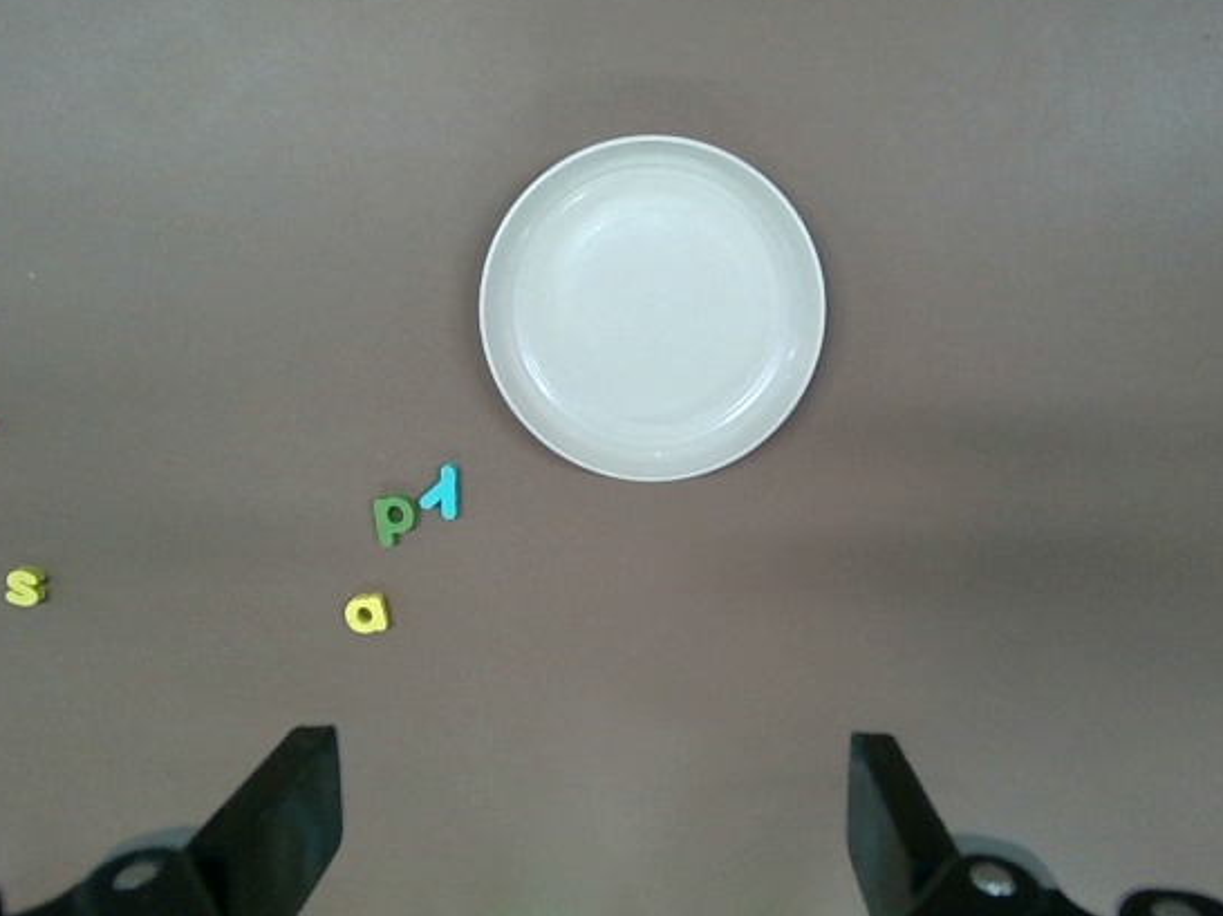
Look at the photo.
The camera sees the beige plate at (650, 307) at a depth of 20 inches.
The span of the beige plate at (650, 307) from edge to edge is 8 inches.
